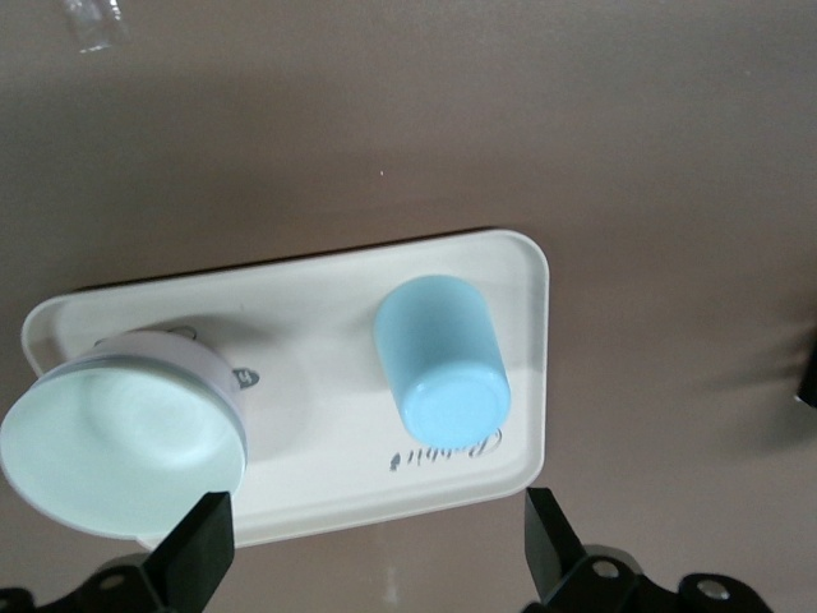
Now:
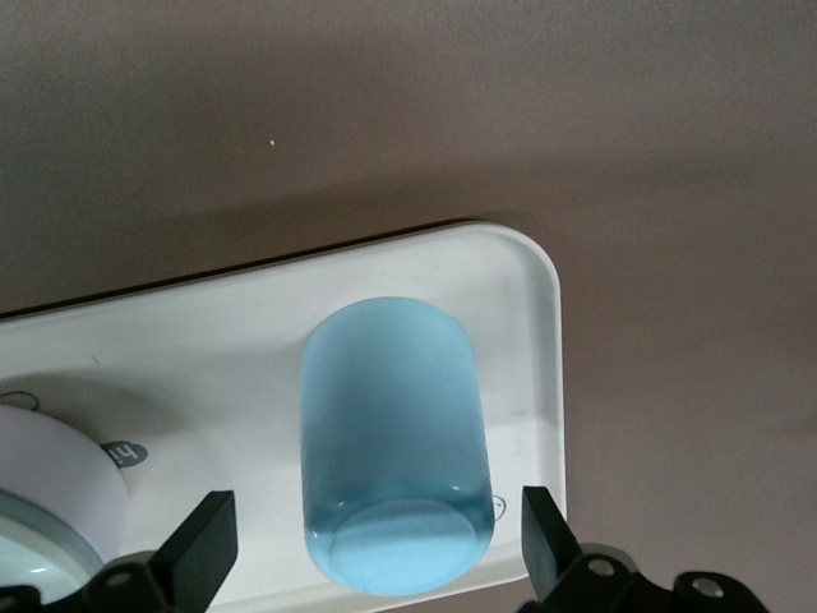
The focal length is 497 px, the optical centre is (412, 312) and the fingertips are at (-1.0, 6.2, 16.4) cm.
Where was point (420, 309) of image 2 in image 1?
[459, 283]
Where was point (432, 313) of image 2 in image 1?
[466, 286]
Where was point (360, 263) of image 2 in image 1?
[420, 252]
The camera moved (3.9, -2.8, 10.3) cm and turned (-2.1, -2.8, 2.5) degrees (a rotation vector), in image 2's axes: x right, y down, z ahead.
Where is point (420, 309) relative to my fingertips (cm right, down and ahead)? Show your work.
Same point in image 1: (459, 283)
Lens distortion: small
Without the rotation = (459, 283) rotated by (2.1, 2.8, -2.5) degrees = (482, 262)
Parallax in x = 482 − 420 = 62 px
Pixels from centre = 482 − 412 = 70 px
Depth = (focal length × move right − pixels from centre × move ahead) / parallax = (497 × 3.9 − 70 × 10.3) / 62 = (1938.3 − 721) / 62 = 1217.3 / 62 = 19.6 cm
Right of the camera = (x − centre x) × depth / focal length = (420 − 412) × 19.6 / 497 = 0.3 cm
Down from the camera = (y − centre y) × depth / focal length = (309 − 312) × 19.6 / 497 = -0.1 cm
From the fingertips = (right, down, depth) − fingertips = (0.3, -0.1, 19.6) − (-1.0, 6.2, 16.4) = (1.3, -6.3, 3.2) cm
Would closing now pinch that exact spot? no
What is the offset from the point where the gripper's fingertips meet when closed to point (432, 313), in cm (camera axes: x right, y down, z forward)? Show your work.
Same point in image 1: (466, 286)
Lens distortion: small
Without the rotation = (466, 286) rotated by (2.1, 2.8, -2.5) degrees = (489, 265)
Parallax in x = 489 − 432 = 57 px
Pixels from centre = 489 − 412 = 77 px
Depth = (focal length × move right − pixels from centre × move ahead) / parallax = (497 × 3.9 − 77 × 10.3) / 57 = (1938.3 − 793.1) / 57 = 1145.2 / 57 = 20.1 cm
Right of the camera = (x − centre x) × depth / focal length = (432 − 412) × 20.1 / 497 = 0.8 cm
Down from the camera = (y − centre y) × depth / focal length = (313 − 312) × 20.1 / 497 = 0.0 cm
From the fingertips = (right, down, depth) − fingertips = (0.8, 0.0, 20.1) − (-1.0, 6.2, 16.4) = (1.8, -6.2, 3.7) cm
Would closing now pinch that exact spot? no
